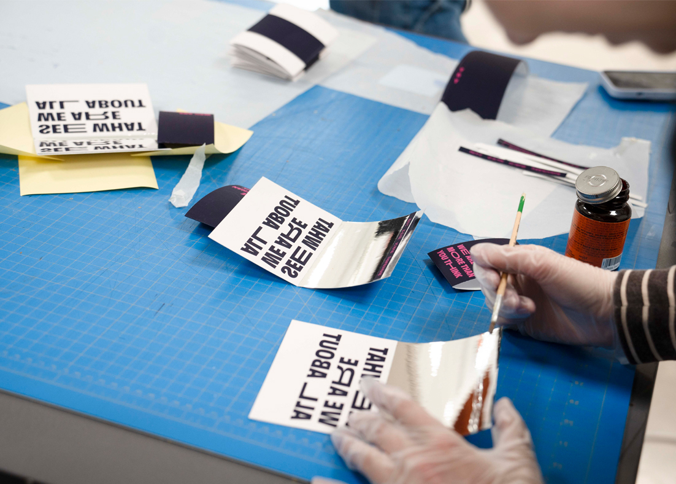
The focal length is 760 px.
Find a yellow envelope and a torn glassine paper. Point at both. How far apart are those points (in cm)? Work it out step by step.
Yellow envelope: pixel (85, 172), depth ≈ 84.2 cm
Torn glassine paper: pixel (497, 184), depth ≈ 89.3 cm
Difference in the image plane ≈ 47.1 cm
Depth difference = 89.3 − 84.2 = 5.1 cm
Total distance = √(difference in the image plane² + depth difference²) = √(47.1² + 5.1²) = 47.4 cm
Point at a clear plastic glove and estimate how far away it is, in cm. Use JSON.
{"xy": [549, 293], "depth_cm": 66.2}
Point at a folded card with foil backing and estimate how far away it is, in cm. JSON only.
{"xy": [354, 357], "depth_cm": 64.1}
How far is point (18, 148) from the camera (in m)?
0.844
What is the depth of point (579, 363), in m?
0.661
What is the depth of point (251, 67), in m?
1.124
